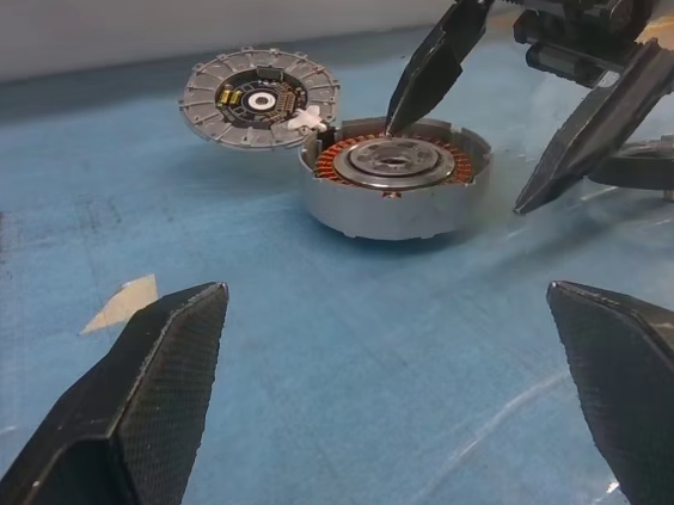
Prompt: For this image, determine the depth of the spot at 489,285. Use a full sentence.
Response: From where the picture was taken, the spot at 489,285 is about 7.9 in away.

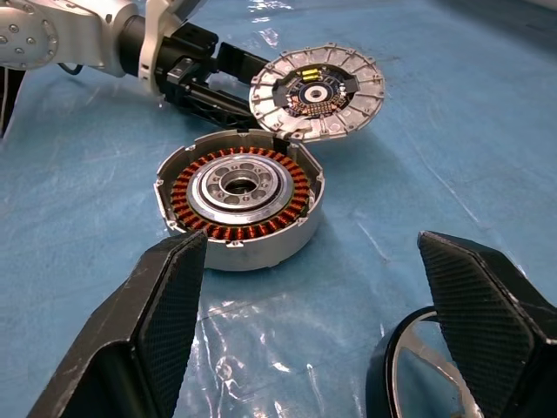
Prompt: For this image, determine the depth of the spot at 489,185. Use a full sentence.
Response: From where the picture was taken, the spot at 489,185 is about 9.4 in away.

